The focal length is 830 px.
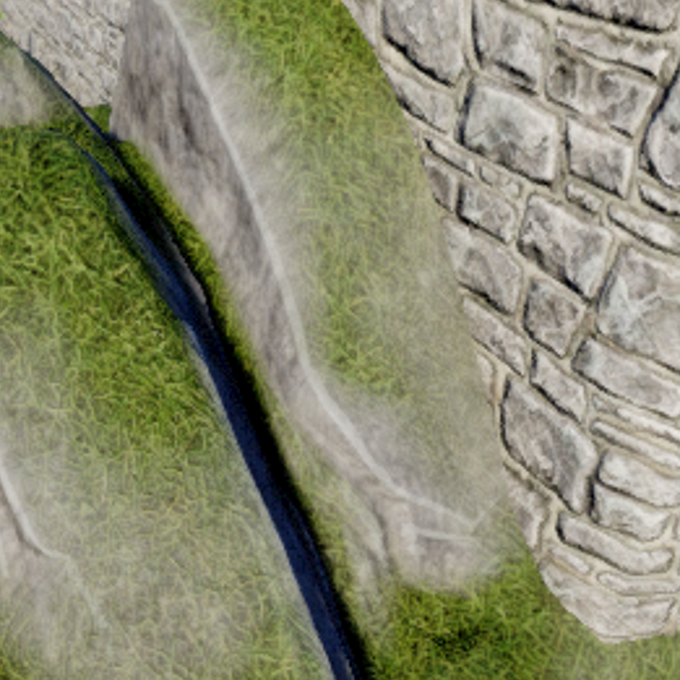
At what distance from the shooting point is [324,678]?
12.9ft

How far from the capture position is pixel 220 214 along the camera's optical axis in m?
5.99

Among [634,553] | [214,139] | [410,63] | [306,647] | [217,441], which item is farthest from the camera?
[214,139]

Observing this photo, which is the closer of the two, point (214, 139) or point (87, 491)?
point (87, 491)

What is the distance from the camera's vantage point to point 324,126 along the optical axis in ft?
18.3

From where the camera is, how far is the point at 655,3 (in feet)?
12.2

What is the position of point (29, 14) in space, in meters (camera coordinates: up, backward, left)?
(5.39, -14.49, 5.17)

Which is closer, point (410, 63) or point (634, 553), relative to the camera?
point (634, 553)

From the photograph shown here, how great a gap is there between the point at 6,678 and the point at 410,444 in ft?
8.72

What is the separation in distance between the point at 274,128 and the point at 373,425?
2080 mm

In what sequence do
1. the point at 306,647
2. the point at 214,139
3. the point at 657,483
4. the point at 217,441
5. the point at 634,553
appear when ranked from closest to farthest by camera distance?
1. the point at 306,647
2. the point at 217,441
3. the point at 657,483
4. the point at 634,553
5. the point at 214,139

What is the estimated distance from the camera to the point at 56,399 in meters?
4.29

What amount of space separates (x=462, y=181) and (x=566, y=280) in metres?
1.03

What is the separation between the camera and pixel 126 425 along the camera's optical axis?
425cm

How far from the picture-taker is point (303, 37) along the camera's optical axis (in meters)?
5.80

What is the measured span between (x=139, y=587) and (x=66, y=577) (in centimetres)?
37

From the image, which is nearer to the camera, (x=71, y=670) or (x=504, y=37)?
(x=71, y=670)

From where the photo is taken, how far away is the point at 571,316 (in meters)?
4.66

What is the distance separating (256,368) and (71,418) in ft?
5.27

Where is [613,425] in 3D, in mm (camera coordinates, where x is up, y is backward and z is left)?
(-499, -4621, -1543)

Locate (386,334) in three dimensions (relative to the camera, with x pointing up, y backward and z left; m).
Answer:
(0.01, -5.41, -0.31)

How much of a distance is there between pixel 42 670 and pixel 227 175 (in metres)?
3.32

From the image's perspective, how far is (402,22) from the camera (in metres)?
5.40
